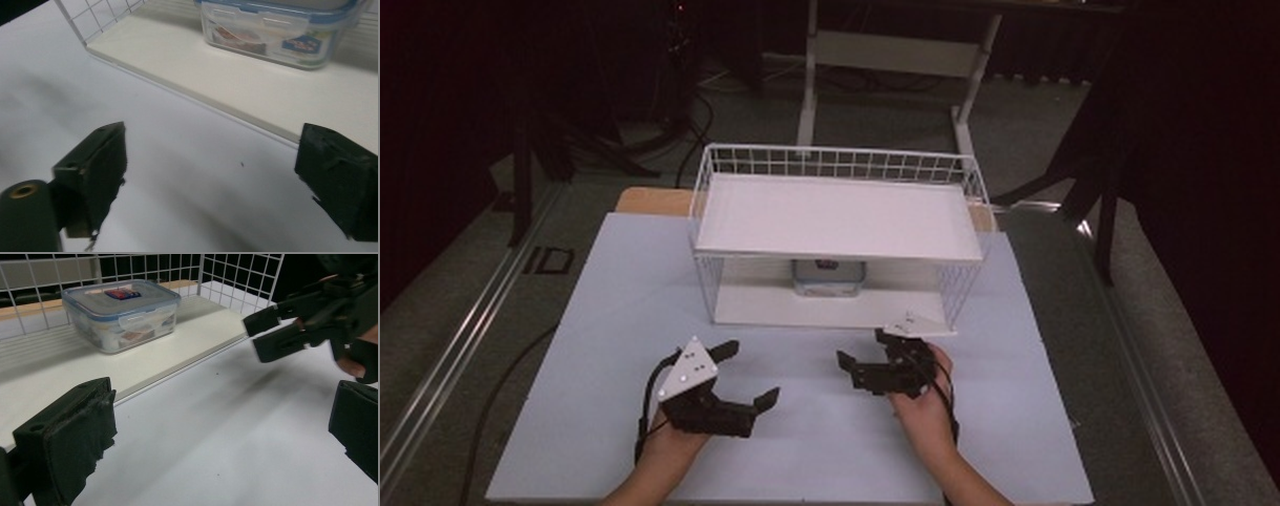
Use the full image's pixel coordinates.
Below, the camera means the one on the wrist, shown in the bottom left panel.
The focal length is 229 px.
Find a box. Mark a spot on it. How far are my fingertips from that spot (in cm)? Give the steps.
Where the fingertips would meet: pixel (220, 395), depth ≈ 11.4 cm
Box: pixel (121, 314), depth ≈ 23.8 cm
Forward = object depth − fingertip depth = 23.8 − 11.4 = 12.4 cm
Right of the fingertips ≈ -9.3 cm
Down from the fingertips ≈ -7.7 cm
Straight-line distance = √(forward² + right² + down²) = √(12.4² + (-9.3)² + (-7.7)²) = 17.3 cm
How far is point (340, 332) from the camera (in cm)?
17.6
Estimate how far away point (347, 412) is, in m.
0.08
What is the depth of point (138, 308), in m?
0.25
